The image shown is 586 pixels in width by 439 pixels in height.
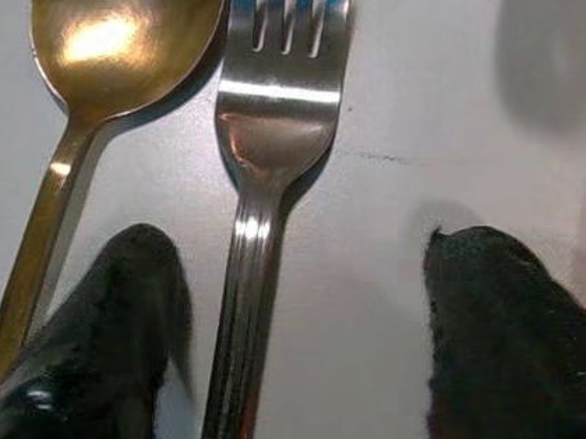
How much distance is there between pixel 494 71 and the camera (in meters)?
0.121

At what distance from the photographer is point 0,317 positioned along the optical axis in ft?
0.328

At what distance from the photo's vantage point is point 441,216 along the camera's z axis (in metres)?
0.112

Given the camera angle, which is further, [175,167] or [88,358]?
[175,167]

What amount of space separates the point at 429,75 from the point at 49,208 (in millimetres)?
82

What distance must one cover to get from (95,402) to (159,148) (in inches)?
2.42

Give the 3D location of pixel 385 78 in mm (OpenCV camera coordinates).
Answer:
(19, -30, 120)

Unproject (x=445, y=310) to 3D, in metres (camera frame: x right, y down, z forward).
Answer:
(0.024, 0.014, 0.091)

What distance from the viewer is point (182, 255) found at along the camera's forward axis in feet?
0.354

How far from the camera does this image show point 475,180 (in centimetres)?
11.4

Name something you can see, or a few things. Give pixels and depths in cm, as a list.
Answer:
- gold metal spoon (103, 48): 11.5 cm
- silver metal fork (271, 147): 10.8 cm

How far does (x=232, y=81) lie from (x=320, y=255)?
3.8 cm

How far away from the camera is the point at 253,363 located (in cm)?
9.8

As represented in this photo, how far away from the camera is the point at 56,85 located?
0.113 metres

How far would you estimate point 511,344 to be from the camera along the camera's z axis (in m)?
0.071

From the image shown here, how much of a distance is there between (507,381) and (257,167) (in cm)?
5.6
